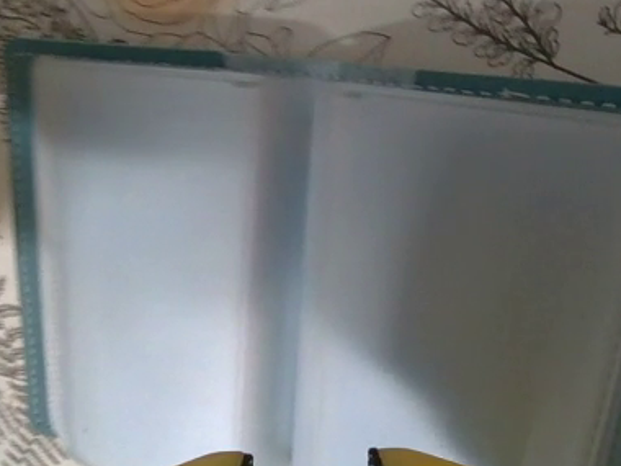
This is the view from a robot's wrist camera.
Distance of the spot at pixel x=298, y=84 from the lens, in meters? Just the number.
0.110
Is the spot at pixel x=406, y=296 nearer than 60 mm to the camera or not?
nope
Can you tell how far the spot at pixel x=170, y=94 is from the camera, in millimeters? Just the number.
117
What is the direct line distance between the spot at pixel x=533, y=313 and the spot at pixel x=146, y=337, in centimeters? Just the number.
8.3
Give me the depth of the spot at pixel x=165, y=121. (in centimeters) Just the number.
12.0
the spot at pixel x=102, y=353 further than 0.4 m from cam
nope
